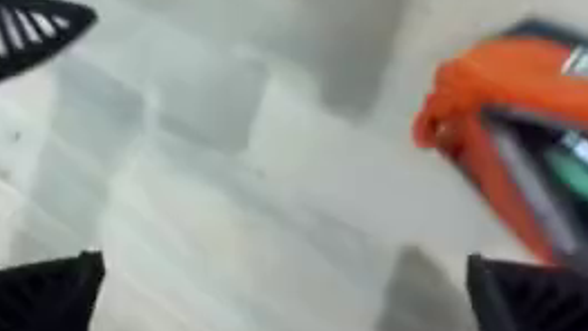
What's the z-distance of the spot at pixel x=374, y=238 from the camera in inches?
around 16.0 inches

Farther one, the spot at pixel x=240, y=300 or the spot at pixel x=508, y=173?
the spot at pixel x=240, y=300

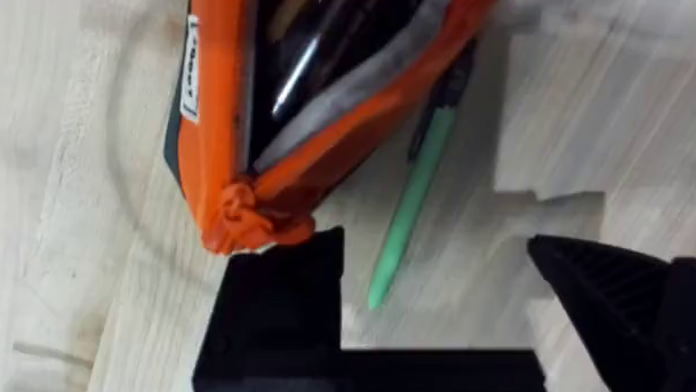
What's the z-distance of the green pen at x=414, y=204 from the camera in inches?
around 8.5 inches

Farther one, the spot at pixel x=12, y=358 or the spot at pixel x=173, y=23?
the spot at pixel x=12, y=358

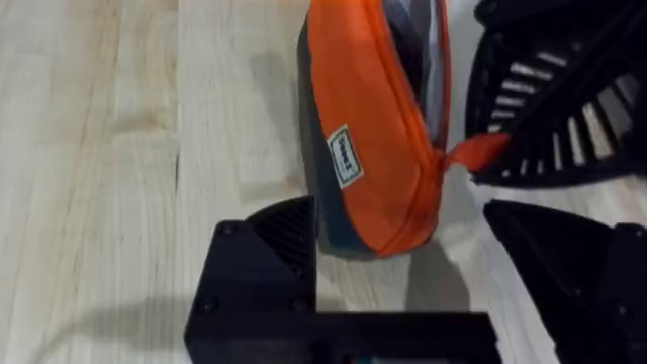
What's the z-distance of the bag at x=376, y=152 from the camera in inches?
around 8.7 inches

Farther one, the spot at pixel x=152, y=53 or the spot at pixel x=105, y=218?
the spot at pixel x=152, y=53

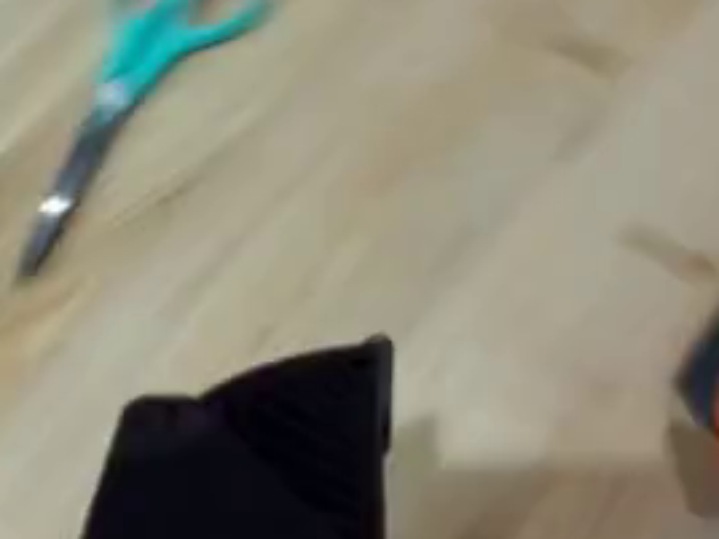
What's the z-distance of the spot at pixel x=41, y=307 from the camera in inches?
around 18.8 inches

